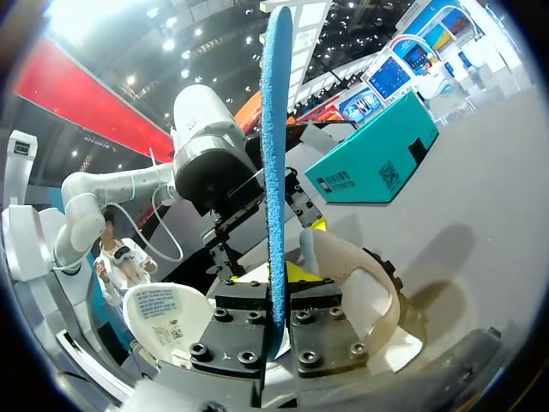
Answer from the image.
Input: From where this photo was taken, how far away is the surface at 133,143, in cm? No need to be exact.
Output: roughly 425 cm
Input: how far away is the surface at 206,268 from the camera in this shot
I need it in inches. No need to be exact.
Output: roughly 97 in
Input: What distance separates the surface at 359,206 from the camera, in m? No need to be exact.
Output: roughly 0.40 m
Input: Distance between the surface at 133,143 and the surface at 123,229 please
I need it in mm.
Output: roughly 2696 mm
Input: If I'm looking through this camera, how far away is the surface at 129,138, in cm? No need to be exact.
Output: roughly 402 cm
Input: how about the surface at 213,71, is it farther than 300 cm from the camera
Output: yep
